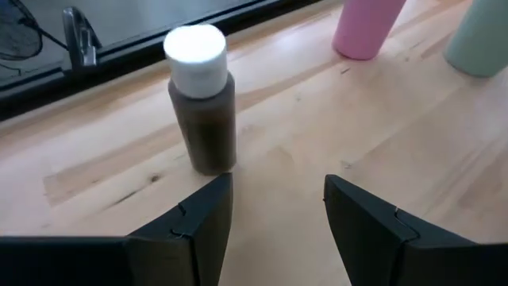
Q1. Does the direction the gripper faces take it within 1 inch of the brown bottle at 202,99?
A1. no

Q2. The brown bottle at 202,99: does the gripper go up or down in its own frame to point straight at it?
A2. up

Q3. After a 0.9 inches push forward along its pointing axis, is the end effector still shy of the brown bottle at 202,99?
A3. yes

